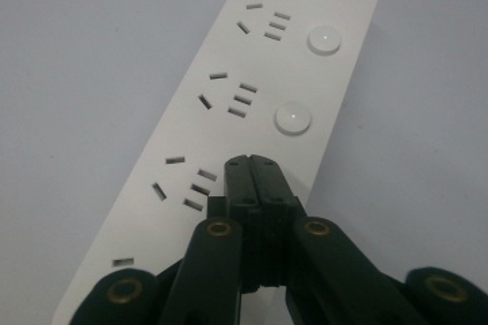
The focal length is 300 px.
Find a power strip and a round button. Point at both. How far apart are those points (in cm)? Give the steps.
Power strip: pixel (255, 103), depth ≈ 12.3 cm
Round button: pixel (323, 44), depth ≈ 13.0 cm
Difference in the image plane ≈ 4.2 cm
Depth difference = 13.0 - 12.3 = 0.7 cm
Total distance = √(difference in the image plane² + depth difference²) = √(4.2² + 0.7²) = 4.3 cm
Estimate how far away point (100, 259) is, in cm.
10.5
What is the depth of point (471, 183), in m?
0.14
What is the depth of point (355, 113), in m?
0.15
